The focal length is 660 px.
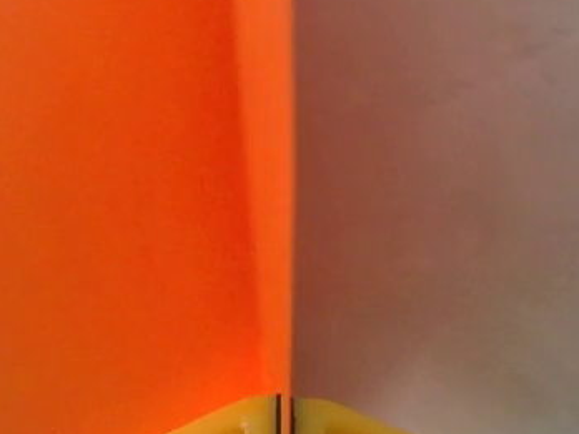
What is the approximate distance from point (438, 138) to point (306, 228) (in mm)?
35

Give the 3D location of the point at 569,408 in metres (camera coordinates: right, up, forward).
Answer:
(0.044, -0.030, 0.103)

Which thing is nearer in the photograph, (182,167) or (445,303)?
(445,303)

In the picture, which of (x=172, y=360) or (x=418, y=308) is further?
(x=172, y=360)

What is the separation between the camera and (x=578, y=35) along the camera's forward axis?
9.4 centimetres

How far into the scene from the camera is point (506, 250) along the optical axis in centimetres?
10.6

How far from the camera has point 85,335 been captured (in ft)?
0.449

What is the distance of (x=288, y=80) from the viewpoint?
0.428 feet

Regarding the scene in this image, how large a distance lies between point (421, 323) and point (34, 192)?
8.1cm

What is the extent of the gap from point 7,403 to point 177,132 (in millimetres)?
66

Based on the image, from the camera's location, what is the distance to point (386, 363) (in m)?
0.125

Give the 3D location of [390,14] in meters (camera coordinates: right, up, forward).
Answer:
(0.018, 0.036, 0.114)

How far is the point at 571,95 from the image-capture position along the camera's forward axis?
0.096 m

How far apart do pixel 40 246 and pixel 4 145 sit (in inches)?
0.86

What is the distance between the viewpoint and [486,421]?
113 millimetres

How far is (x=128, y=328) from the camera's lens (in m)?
0.138

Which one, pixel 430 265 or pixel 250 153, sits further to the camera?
pixel 250 153

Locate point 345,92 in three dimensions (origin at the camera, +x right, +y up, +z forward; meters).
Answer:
(0.010, 0.023, 0.122)

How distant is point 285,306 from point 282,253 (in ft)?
0.038

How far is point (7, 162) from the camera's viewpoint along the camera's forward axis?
13.1cm
